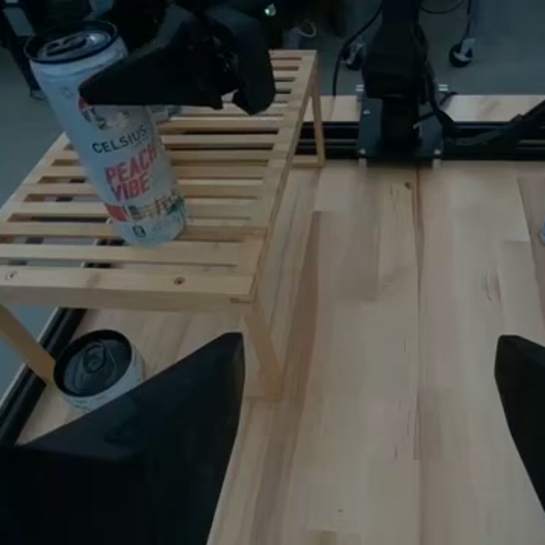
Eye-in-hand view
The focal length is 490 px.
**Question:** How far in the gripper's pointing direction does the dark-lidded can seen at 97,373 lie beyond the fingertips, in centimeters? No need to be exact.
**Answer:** Approx. 20 centimeters.

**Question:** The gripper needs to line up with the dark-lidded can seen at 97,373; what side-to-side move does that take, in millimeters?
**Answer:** 177 millimeters to the left.

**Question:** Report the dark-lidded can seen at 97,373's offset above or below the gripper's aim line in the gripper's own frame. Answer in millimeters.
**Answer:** 123 millimeters down.

